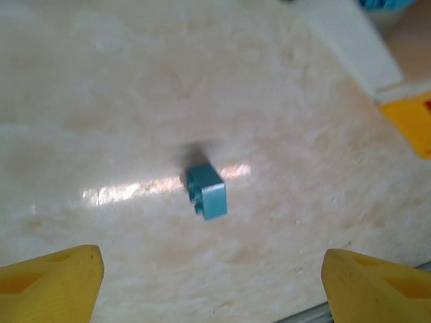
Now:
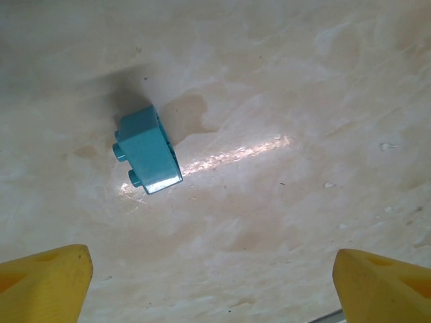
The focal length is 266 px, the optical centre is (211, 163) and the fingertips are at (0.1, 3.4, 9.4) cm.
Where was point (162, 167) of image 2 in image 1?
[220, 207]
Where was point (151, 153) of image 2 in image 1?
[216, 197]
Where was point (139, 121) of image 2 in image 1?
[207, 174]
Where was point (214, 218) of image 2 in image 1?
[224, 238]
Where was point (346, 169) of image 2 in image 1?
[310, 212]
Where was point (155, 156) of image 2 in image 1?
[218, 199]
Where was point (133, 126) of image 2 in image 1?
[204, 177]
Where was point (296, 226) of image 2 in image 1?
[273, 248]
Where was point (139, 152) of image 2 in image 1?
[210, 196]
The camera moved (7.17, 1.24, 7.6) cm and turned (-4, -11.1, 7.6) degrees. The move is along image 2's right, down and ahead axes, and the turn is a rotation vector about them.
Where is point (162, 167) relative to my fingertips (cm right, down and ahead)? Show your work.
Same point in image 1: (220, 207)
Lens distortion: small
With the camera's turn undone = (220, 207) rotated by (4, 11.1, -7.6) degrees = (277, 184)
Parallax in x = 277 - 162 = 115 px
Pixels from centre = 277 - 211 = 66 px
Depth = (focal length × move right - pixels from centre × move ahead) / parallax = (266 × 7.17 - 66 × 7.6) / 115 = (1907.22 - 501.6) / 115 = 1405.62 / 115 = 12.2 cm
Right of the camera = (x - centre x) × depth / focal length = (162 - 211) × 12.2 / 266 = -2.2 cm
Down from the camera = (y - centre y) × depth / focal length = (167 - 163) × 12.2 / 266 = 0.2 cm
From the fingertips = (right, down, depth) - fingertips = (-2.2, 0.2, 12.2) - (0.1, 3.4, 9.4) = (-2.3, -3.2, 2.8) cm
Is that point where the fingertips would close? no
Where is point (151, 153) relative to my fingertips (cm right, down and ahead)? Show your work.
Same point in image 1: (216, 197)
Lens distortion: small
With the camera's turn undone = (216, 197) rotated by (4, 11.1, -7.6) degrees = (271, 174)
Parallax in x = 271 - 151 = 120 px
Pixels from centre = 271 - 211 = 60 px
Depth = (focal length × move right - pixels from centre × move ahead) / parallax = (266 × 7.17 - 60 × 7.6) / 120 = (1907.22 - 456) / 120 = 1451.22 / 120 = 12.1 cm
Right of the camera = (x - centre x) × depth / focal length = (151 - 211) × 12.1 / 266 = -2.7 cm
Down from the camera = (y - centre y) × depth / focal length = (153 - 163) × 12.1 / 266 = -0.5 cm
From the fingertips = (right, down, depth) - fingertips = (-2.7, -0.5, 12.1) - (0.1, 3.4, 9.4) = (-2.8, -3.9, 2.7) cm
Is that point where the fingertips would close? no
